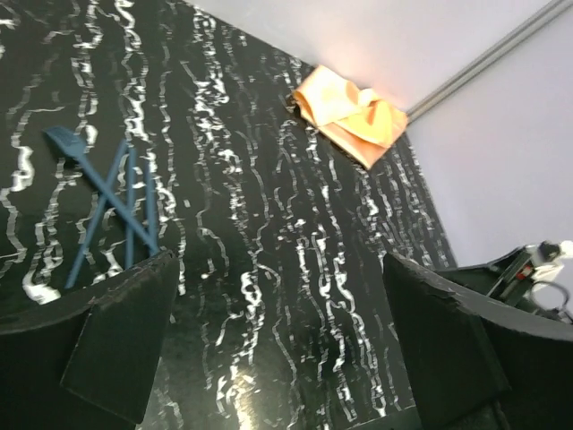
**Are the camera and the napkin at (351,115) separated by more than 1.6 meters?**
No.

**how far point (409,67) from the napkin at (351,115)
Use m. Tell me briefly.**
As the crow flies, point (409,67) to the napkin at (351,115) is 0.234 meters.

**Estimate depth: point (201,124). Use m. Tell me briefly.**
Point (201,124) lies at roughly 0.510 meters from the camera.

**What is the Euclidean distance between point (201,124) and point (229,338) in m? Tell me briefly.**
Taking depth into account, point (201,124) and point (229,338) are 0.303 meters apart.

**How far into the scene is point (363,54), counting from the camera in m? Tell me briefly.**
In this image, the depth of point (363,54) is roughly 0.790 meters.

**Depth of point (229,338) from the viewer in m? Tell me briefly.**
In camera coordinates, point (229,338) has a depth of 0.393 meters.

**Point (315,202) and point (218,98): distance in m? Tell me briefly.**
Going straight from point (315,202) to point (218,98) covers 0.231 meters.

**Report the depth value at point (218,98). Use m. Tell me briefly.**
Relative to the camera, point (218,98) sits at a depth of 0.555 meters.

